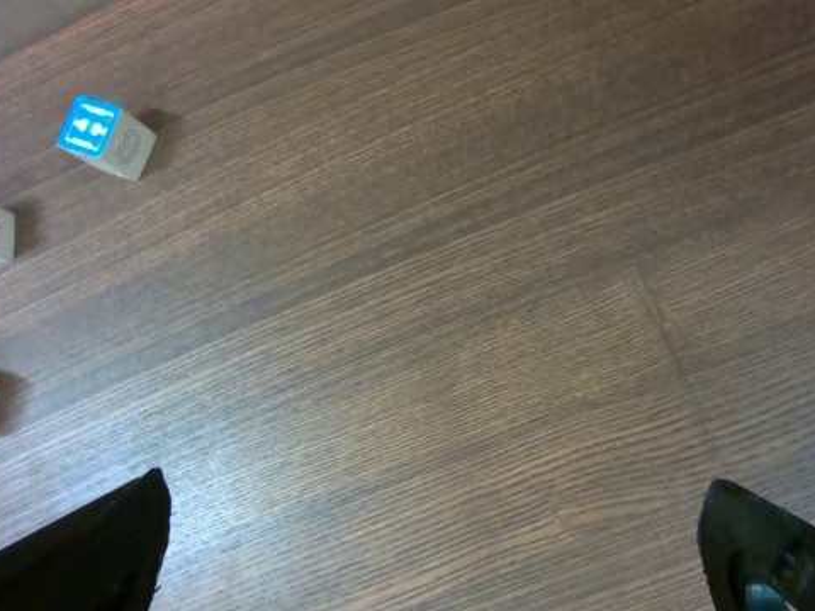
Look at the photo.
With respect to the fingers, the cube at 106,136 is located on the left.
To line up on the cube at 106,136, the camera view shows the gripper should go up.
Measured from the camera, the cube at 106,136 is 29 centimeters away.
